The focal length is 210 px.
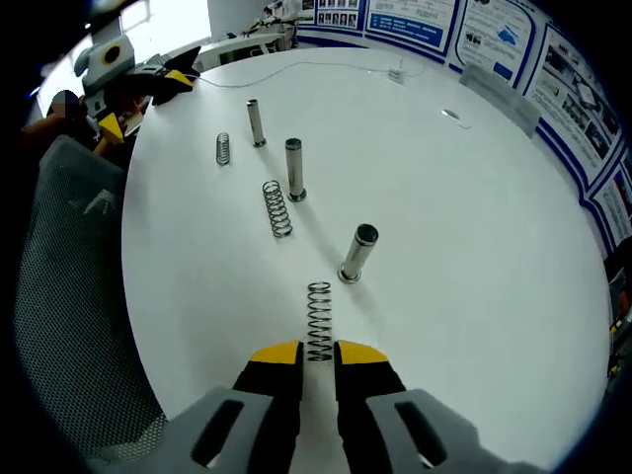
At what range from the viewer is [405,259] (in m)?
0.156

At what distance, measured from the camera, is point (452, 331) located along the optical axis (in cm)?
12.9

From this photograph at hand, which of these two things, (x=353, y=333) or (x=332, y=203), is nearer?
(x=353, y=333)

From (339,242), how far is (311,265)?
2.8cm

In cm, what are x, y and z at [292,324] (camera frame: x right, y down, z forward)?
(-1.8, 5.3, 13.1)

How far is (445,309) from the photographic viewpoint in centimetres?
13.7

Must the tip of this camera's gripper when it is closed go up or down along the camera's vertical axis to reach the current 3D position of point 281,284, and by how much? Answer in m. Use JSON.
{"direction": "up", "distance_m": 0.033}

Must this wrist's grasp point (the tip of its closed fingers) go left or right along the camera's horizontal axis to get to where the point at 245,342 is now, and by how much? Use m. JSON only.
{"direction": "left", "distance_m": 0.054}

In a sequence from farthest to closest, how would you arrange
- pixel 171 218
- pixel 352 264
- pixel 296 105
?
pixel 296 105 > pixel 171 218 > pixel 352 264

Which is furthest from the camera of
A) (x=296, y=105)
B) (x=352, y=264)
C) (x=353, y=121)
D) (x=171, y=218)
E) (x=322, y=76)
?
(x=322, y=76)

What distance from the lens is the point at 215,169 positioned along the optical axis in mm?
198

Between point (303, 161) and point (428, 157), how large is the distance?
15.6cm

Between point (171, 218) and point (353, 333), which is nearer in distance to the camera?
point (353, 333)

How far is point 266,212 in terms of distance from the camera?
0.563 feet

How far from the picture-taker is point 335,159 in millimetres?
207

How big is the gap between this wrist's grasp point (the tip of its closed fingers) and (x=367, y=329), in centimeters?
2.9

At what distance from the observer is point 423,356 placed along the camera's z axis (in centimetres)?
12.1

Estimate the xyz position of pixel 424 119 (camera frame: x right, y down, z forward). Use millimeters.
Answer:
(177, -211, 276)

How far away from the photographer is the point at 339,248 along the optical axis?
0.520 feet

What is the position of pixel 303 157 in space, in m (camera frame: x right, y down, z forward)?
(-0.017, -0.092, 0.207)

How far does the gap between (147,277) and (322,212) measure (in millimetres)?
169

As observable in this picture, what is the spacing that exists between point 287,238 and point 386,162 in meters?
0.139

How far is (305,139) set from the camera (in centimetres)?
22.3

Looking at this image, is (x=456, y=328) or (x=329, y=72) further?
(x=329, y=72)

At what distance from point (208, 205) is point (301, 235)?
95 mm

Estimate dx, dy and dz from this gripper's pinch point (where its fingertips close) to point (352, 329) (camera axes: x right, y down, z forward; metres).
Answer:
(0.018, -0.005, 0.005)

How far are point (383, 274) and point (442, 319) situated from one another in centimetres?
6.1
